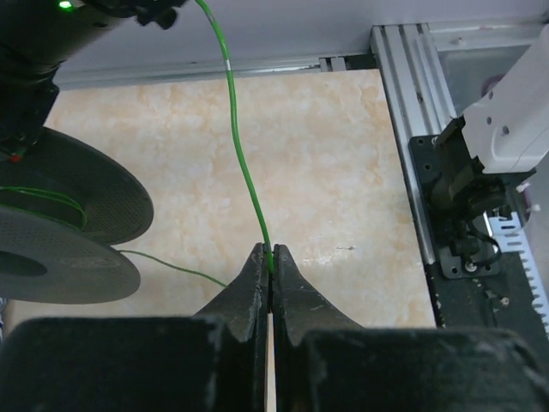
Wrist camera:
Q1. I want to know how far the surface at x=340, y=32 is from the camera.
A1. about 24.1 inches

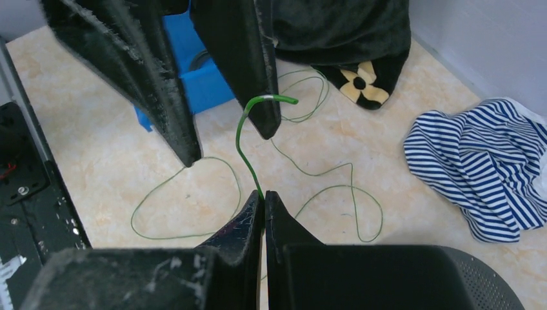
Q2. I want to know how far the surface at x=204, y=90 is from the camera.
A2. about 17.9 inches

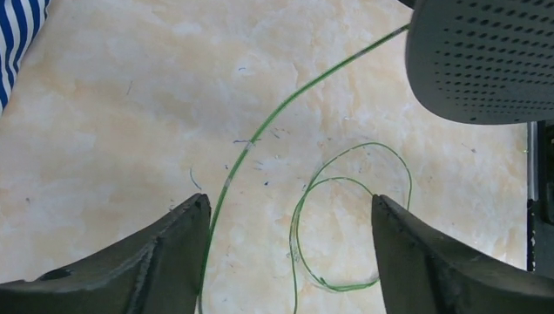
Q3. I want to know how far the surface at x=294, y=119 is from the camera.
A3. about 13.3 inches

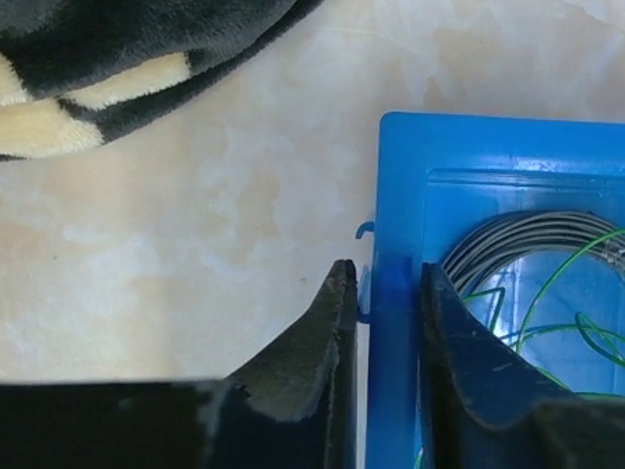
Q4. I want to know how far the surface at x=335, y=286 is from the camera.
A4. about 4.9 inches

